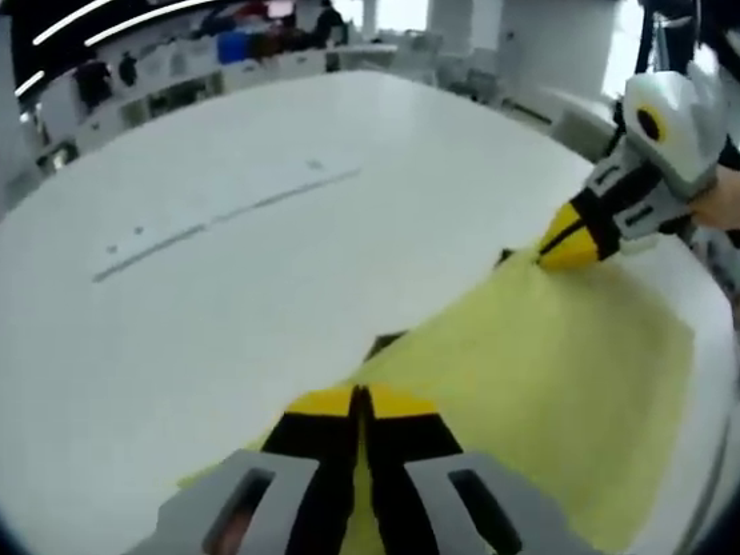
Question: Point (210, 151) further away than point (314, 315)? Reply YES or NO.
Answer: YES

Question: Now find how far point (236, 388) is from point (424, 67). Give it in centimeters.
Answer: 237.8cm

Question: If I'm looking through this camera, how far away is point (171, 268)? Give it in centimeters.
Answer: 18.0cm

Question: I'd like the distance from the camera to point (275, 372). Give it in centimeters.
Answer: 13.9cm

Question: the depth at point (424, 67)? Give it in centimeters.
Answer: 173.2cm

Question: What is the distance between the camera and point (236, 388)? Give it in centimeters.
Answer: 13.0cm

